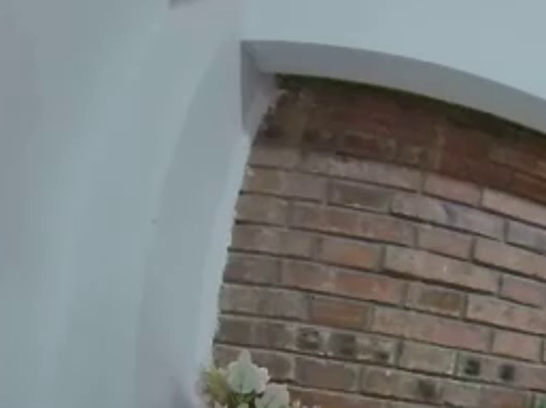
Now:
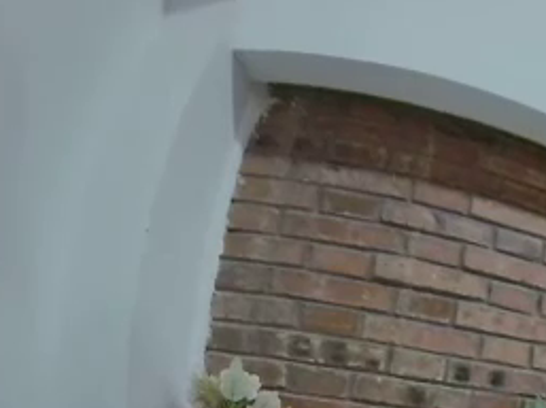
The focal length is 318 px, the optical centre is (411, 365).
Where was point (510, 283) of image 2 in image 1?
[522, 277]
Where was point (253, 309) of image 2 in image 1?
[262, 301]
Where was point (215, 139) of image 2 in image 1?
[222, 131]
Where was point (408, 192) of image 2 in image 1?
[418, 184]
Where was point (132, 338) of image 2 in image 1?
[139, 330]
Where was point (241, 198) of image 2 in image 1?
[249, 190]
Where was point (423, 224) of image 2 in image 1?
[434, 216]
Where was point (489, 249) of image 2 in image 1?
[500, 242]
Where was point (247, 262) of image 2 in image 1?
[256, 254]
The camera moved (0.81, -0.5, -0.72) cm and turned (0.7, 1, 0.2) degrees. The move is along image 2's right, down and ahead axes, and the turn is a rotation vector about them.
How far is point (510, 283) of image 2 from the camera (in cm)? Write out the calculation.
Same point in image 1: (522, 277)
Lens distortion: small
With the camera's turn undone = (522, 277) rotated by (-0.7, -1, -0.2) degrees = (515, 281)
Shift in x = 515 − 510 = 5 px, too small to triangulate
Depth by eye ≈ 64.7 cm
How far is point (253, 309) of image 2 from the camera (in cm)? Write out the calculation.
Same point in image 1: (262, 301)
Lens distortion: too large to triangulate
Depth by eye ≈ 56.4 cm
